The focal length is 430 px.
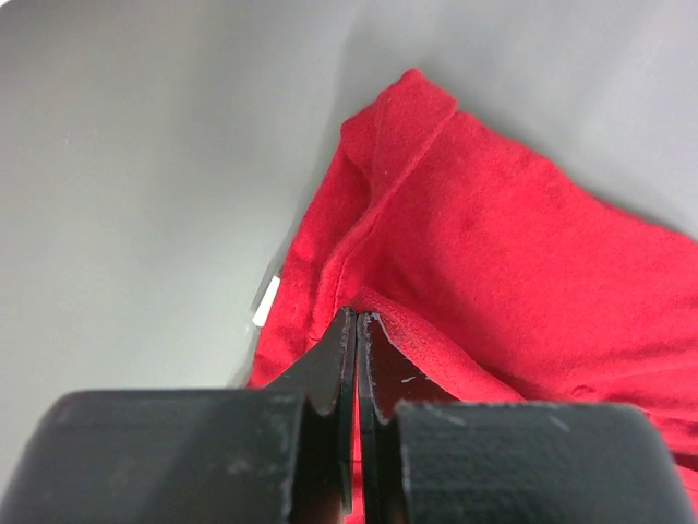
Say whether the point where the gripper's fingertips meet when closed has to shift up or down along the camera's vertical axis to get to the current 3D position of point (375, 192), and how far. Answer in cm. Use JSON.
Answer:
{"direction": "up", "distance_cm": 4.4}

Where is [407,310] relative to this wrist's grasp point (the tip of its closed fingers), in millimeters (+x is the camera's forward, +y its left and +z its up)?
(38, -22, -2)

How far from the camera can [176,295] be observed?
7.31 inches

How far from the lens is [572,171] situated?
0.197 meters

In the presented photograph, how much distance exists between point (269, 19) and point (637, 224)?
0.190 metres

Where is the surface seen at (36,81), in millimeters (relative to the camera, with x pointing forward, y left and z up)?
(143, 108, 62)

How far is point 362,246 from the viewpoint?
173 mm

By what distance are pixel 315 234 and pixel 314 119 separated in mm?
46

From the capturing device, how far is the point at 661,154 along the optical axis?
0.202m

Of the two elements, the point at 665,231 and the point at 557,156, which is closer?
the point at 557,156

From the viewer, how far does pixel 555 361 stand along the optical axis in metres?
0.239

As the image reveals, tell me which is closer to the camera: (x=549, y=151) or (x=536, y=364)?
(x=549, y=151)

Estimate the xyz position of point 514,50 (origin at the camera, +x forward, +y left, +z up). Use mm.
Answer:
(169, -64, 85)

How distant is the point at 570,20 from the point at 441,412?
0.191m

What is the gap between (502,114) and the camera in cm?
17.9

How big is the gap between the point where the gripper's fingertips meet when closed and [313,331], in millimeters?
48

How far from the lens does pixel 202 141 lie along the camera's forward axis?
0.161 meters

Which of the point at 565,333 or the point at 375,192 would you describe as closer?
the point at 375,192

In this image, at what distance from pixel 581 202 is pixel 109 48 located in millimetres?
198

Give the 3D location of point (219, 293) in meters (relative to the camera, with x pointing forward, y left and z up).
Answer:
(0.189, 0.060, -0.013)

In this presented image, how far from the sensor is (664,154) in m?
0.202

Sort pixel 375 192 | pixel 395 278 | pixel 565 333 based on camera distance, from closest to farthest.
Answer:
pixel 375 192 → pixel 395 278 → pixel 565 333

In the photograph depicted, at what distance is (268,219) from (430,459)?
0.516ft

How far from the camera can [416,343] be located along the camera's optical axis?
0.185 metres

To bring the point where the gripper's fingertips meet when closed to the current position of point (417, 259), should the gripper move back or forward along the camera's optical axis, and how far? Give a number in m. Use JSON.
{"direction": "forward", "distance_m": 0.043}

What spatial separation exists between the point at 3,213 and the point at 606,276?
0.897 feet

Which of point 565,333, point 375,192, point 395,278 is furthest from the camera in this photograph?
point 565,333
